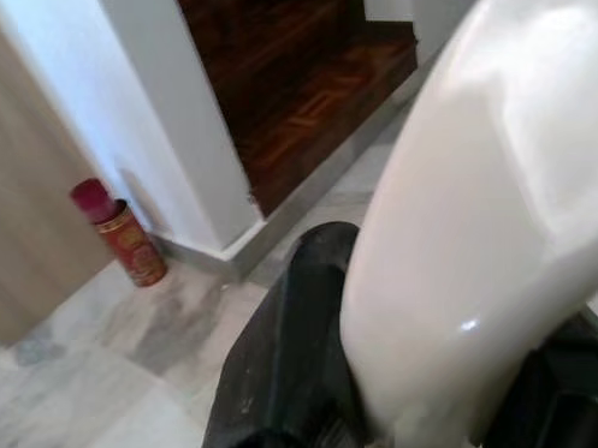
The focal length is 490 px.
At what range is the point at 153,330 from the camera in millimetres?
1152

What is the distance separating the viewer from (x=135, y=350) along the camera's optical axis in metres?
1.12

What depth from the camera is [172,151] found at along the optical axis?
967 mm

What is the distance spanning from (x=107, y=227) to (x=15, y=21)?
44.8cm

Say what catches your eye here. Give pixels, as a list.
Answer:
- dustpan handle [507,185]

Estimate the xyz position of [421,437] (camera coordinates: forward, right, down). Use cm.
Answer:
(6.2, 1.6, 2.8)

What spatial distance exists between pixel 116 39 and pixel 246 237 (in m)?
0.51

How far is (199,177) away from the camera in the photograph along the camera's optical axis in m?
1.02

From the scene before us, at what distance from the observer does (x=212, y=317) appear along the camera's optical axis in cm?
113.5

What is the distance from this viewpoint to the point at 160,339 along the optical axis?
112.5 centimetres

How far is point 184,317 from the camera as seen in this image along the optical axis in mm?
1159

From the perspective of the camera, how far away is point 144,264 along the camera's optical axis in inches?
48.96

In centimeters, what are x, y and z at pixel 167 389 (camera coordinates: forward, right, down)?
(100.7, -26.9, 34.2)

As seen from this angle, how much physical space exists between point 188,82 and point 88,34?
0.18 meters
